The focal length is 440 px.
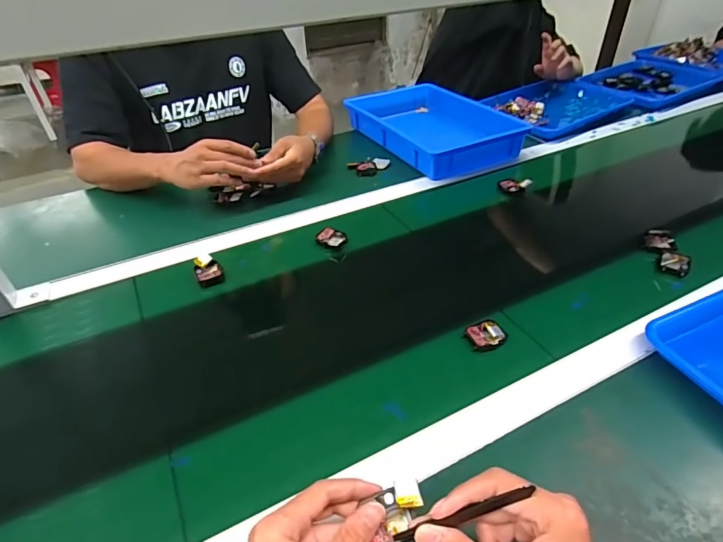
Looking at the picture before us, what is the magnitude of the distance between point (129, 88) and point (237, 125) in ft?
0.697

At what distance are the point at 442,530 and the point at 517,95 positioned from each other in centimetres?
101.4

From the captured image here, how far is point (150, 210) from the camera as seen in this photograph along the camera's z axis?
0.848 meters

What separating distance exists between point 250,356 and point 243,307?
0.139 metres

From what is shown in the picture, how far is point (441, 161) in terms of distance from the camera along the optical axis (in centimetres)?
79.2

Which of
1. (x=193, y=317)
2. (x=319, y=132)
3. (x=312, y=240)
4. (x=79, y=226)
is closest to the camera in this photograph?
(x=312, y=240)

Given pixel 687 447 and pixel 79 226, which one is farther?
pixel 79 226

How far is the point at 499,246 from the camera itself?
1390 mm

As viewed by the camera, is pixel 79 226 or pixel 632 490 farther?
pixel 79 226

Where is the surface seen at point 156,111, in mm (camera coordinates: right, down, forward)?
(-411, -320, 876)

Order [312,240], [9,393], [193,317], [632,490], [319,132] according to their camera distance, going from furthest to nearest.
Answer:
1. [193,317]
2. [319,132]
3. [312,240]
4. [9,393]
5. [632,490]

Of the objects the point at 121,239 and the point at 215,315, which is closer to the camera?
the point at 121,239

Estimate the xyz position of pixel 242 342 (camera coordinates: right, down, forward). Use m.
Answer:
(-0.324, 0.194, 1.190)

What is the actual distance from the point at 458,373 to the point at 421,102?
804mm

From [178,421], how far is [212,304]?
29.2cm

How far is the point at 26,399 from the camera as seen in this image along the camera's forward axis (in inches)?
19.53

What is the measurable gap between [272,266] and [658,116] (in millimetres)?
972

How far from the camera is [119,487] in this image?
0.406 m

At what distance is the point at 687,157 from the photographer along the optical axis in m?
1.670

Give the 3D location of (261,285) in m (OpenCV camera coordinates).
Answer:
(-0.274, 0.040, 1.200)

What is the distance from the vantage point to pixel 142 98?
33.81 inches

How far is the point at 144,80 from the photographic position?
2.790ft

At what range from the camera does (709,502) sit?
1.213ft
